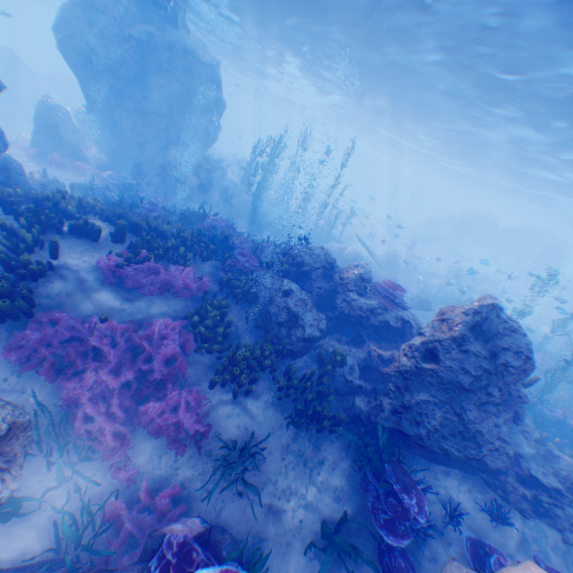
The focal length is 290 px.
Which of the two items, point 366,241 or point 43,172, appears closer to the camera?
point 43,172

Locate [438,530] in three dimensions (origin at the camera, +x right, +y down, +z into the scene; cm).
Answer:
(313, 503, 591)

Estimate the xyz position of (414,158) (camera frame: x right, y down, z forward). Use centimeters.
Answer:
(2000, -2000, 4491)

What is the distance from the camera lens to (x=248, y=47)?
84.7ft

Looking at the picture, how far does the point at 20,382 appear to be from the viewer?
17.8ft

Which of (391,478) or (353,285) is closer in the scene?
(391,478)

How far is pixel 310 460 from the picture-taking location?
21.9 feet

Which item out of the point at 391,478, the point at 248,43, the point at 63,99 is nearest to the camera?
the point at 391,478

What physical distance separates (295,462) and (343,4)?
1861 cm

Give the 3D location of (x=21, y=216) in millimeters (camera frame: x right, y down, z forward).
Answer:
(-6902, -1827, 7449)

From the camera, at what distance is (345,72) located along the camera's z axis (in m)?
21.5

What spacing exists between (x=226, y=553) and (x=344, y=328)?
693cm

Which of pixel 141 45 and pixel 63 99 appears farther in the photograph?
pixel 63 99

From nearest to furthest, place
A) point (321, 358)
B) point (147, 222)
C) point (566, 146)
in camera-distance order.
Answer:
1. point (321, 358)
2. point (147, 222)
3. point (566, 146)

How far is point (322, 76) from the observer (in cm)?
2478

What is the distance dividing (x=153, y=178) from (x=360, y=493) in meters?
22.8

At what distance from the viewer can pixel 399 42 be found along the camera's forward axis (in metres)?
14.5

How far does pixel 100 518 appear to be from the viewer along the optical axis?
4949 mm

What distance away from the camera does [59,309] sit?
249 inches

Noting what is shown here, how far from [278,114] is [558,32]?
6044 cm

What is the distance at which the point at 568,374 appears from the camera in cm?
1103

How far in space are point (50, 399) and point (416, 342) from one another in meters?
7.80

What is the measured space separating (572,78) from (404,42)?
7337 millimetres
